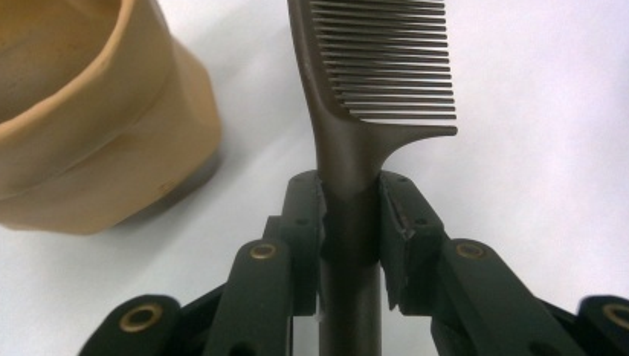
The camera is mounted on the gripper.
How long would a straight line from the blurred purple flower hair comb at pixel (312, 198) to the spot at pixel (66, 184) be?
I'd need a view that shows the blurred purple flower hair comb, and this one doesn't.
Which one is deeper in the image, the spot at pixel (387, 193) or the cup at pixel (86, 119)?
Probably the spot at pixel (387, 193).
Give the pixel coordinates of the comb.
(377, 74)
How far is it from the spot at pixel (222, 207) over to the spot at pixel (493, 54)?
Roughly 16.4 centimetres in a straight line.
